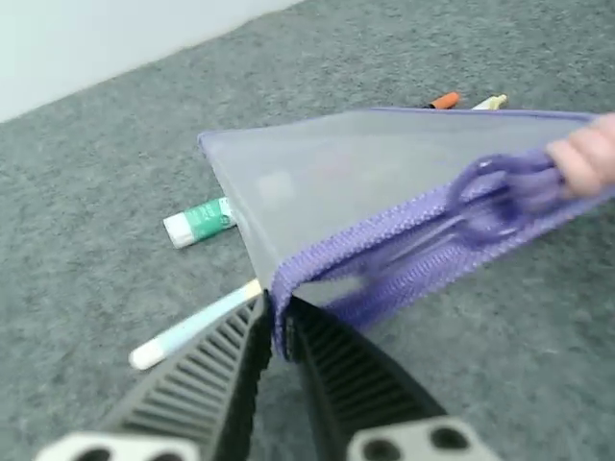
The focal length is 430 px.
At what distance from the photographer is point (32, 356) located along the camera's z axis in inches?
9.00

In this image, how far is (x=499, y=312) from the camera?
0.22 metres

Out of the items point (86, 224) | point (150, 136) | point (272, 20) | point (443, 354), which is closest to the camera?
point (443, 354)

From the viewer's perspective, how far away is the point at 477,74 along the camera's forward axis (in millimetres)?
363

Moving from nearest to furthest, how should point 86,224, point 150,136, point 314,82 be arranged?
point 86,224 → point 150,136 → point 314,82

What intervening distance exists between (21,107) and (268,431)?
1.227ft

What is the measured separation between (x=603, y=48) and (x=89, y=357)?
0.45 meters

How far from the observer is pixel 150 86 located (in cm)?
40.7

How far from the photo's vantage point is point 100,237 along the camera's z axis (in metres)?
0.28

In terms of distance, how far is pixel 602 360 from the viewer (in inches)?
7.75

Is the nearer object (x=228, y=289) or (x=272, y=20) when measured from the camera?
(x=228, y=289)

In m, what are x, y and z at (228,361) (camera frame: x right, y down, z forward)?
(-0.017, 0.029, 0.095)

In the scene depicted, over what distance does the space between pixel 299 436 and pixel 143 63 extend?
1.295 feet

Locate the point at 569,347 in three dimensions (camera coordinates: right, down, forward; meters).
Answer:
(0.123, 0.054, 0.203)

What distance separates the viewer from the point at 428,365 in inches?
8.00

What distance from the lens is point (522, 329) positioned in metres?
0.21

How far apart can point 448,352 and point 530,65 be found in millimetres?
279

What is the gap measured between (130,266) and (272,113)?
0.17m

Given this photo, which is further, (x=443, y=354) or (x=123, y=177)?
(x=123, y=177)

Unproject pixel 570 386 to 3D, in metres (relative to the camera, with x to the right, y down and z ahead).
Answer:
(0.116, 0.068, 0.191)

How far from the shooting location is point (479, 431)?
0.18m

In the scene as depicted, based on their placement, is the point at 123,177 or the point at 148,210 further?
the point at 123,177

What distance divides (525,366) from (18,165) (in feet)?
1.23
